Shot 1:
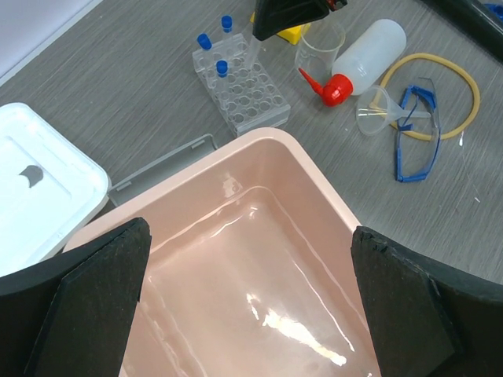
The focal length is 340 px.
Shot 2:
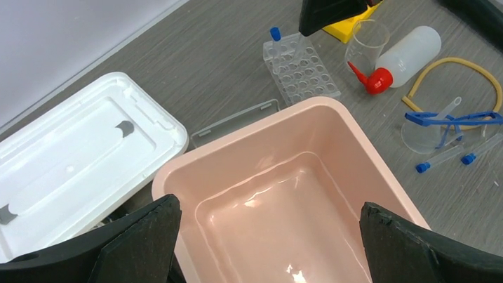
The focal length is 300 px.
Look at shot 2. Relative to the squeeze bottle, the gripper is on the left.
